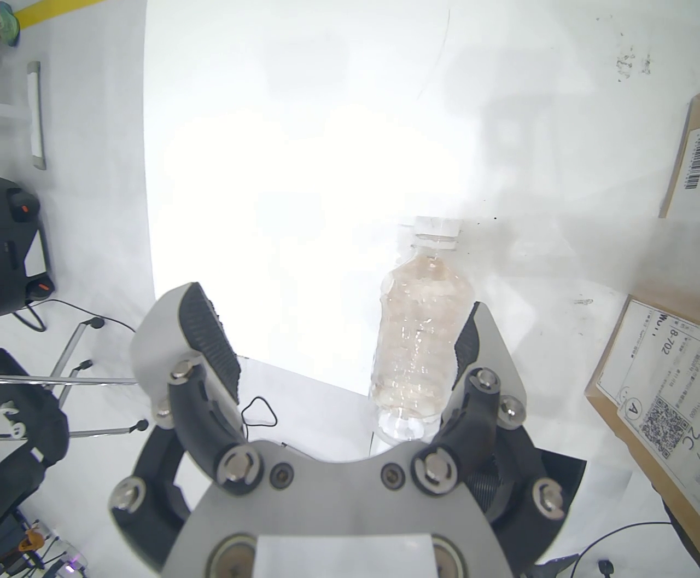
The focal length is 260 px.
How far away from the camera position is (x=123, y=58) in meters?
0.912

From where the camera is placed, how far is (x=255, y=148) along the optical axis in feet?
0.759

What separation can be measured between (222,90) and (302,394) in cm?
106.8

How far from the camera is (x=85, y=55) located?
3.133 feet

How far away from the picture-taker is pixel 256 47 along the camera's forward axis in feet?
0.675

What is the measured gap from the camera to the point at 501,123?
0.177 m

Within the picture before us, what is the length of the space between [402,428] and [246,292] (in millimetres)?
199

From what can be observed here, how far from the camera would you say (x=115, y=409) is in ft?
4.969

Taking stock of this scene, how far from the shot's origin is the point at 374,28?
18.0 centimetres

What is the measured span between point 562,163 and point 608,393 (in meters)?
0.185

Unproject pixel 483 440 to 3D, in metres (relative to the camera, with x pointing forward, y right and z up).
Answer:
(0.068, 0.038, -0.040)

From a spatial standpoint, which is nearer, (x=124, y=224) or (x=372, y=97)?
(x=372, y=97)

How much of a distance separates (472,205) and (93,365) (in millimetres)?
2099

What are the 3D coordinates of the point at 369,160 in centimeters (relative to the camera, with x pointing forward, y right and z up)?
(20.8, 2.3, 10.5)

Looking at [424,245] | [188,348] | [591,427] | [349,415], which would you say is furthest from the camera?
[349,415]

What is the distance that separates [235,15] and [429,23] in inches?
6.29

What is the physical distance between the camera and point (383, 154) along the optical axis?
0.671 feet

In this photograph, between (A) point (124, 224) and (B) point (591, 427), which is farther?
(A) point (124, 224)

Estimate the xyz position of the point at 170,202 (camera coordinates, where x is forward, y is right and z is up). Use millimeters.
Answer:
(274, -184, 94)

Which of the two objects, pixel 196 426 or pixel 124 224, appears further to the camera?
pixel 124 224

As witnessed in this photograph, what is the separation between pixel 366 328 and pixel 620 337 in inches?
8.10

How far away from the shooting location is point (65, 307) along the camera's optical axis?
4.673ft

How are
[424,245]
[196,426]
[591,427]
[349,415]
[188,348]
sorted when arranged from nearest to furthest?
1. [196,426]
2. [188,348]
3. [424,245]
4. [591,427]
5. [349,415]
